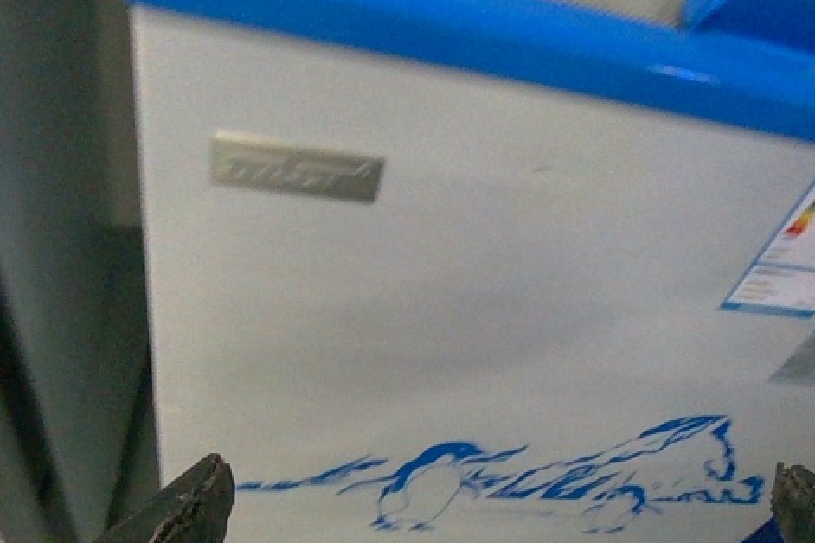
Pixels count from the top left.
Q: lateral offset of the fridge at (405, 313) from the end effector's fingertips. Answer: 2.4 cm to the left
Distance of the fridge at (405, 313) from the lens? Answer: approx. 35.9 cm
